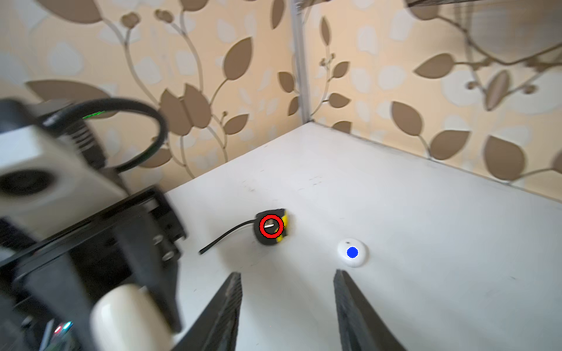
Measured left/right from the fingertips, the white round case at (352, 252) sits 11.3 centimetres to the right.
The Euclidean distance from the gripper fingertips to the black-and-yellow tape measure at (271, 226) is 30.7 centimetres.
